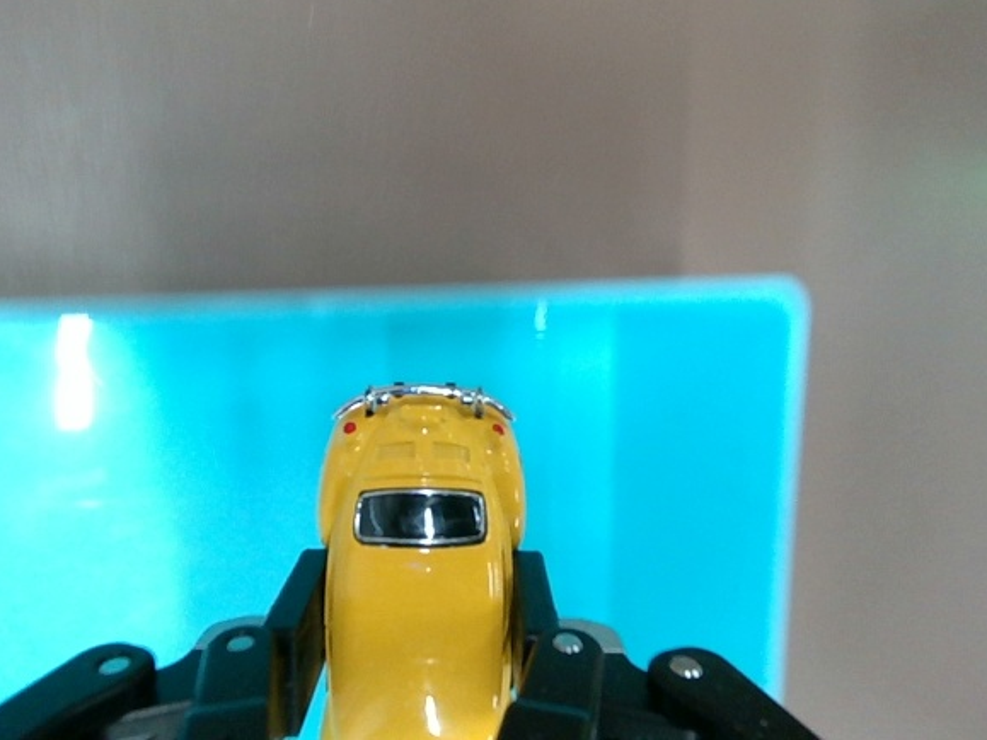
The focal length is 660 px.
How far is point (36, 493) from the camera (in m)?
0.229
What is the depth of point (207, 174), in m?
0.240
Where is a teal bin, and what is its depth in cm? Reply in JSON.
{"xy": [118, 457], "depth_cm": 23.6}
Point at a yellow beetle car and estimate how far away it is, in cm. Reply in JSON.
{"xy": [420, 485], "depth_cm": 13.5}
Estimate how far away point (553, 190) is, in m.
0.290
